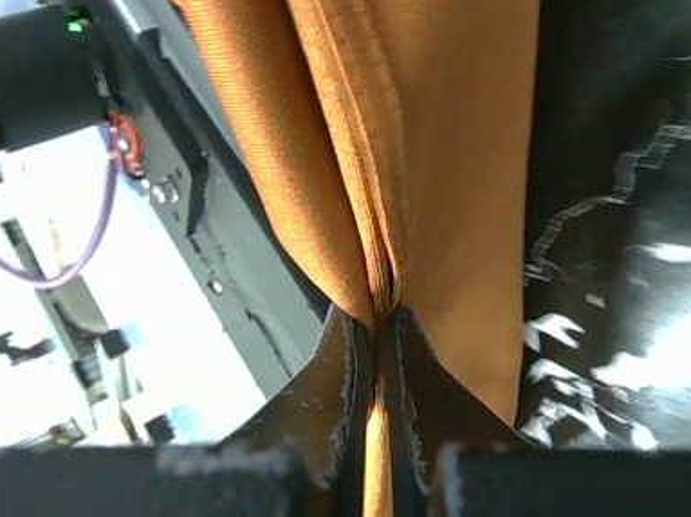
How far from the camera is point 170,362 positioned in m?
0.607

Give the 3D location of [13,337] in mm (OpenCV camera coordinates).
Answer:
(-1206, 286, 2655)

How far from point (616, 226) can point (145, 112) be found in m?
0.253

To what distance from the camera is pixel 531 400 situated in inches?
7.35

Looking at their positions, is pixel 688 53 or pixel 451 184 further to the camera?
pixel 451 184

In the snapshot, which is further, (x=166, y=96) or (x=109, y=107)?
(x=109, y=107)

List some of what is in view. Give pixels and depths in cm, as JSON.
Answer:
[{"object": "cloth", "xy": [417, 17], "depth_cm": 10.3}]

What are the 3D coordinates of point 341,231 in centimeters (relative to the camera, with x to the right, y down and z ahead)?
(0.0, -0.5, 12.1)

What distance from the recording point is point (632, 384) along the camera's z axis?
151mm

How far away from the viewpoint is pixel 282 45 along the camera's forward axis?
0.103 metres

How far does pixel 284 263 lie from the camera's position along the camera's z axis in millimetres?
291

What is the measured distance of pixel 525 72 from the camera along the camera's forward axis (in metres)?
0.128

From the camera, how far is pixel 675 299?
13.1cm

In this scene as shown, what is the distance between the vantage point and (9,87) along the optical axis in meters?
0.322

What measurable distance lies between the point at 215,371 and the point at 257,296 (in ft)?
0.536

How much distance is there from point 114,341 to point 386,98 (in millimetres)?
735

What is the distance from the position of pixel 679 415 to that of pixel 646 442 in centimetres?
1.5

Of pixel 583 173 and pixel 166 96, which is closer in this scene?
pixel 583 173
